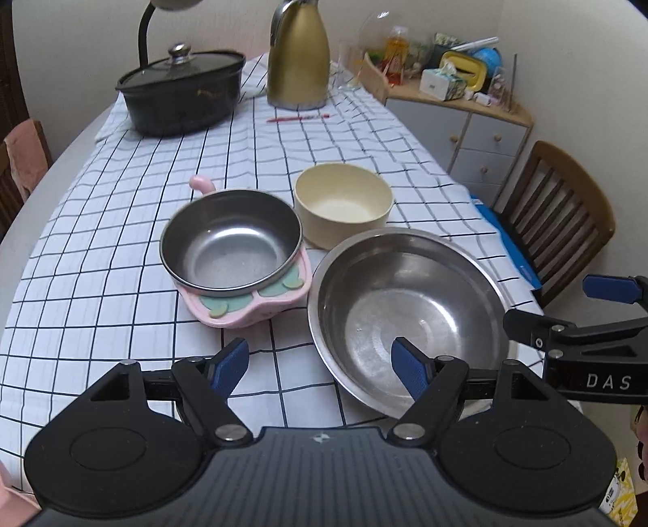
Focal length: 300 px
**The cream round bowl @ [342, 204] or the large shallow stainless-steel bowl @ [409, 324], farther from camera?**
the cream round bowl

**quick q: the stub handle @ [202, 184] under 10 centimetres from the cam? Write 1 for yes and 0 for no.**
0

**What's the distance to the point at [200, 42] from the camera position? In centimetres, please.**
70.6 centimetres

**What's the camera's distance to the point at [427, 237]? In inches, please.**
11.2 inches

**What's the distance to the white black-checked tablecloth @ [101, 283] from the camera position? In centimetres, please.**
27.5 centimetres

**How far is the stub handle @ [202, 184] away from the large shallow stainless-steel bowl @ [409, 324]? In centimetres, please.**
24.9 centimetres

